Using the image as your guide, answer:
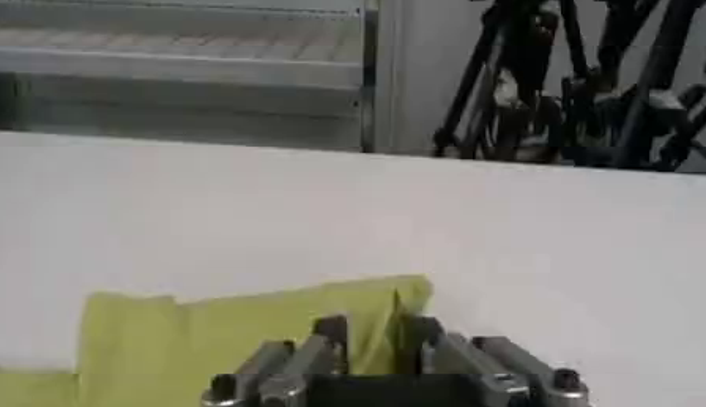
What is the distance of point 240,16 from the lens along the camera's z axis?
42.39 inches

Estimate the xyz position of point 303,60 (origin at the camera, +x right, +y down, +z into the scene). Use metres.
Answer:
(-0.075, -0.217, 0.806)

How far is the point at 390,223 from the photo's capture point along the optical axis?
30.6 centimetres

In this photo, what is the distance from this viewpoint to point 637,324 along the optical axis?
0.234 meters

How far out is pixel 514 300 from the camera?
248mm

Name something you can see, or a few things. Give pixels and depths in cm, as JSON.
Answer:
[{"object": "lime fabric", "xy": [202, 346], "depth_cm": 22.0}]

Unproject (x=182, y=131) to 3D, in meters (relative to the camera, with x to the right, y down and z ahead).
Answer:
(-0.403, -0.168, 1.248)

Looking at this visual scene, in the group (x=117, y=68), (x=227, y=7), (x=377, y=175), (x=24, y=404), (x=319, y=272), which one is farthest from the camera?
(x=227, y=7)

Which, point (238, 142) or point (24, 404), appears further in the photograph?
point (238, 142)

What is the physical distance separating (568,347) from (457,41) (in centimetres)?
108.3

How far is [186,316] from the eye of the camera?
23.3 cm

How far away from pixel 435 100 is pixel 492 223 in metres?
1.005

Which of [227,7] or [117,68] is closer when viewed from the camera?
[117,68]

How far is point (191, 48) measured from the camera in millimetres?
878

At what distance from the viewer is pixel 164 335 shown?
0.224 meters

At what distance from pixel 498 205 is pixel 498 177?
1.50 inches

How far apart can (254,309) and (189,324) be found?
2.9 cm

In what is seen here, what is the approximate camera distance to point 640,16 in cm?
84.1
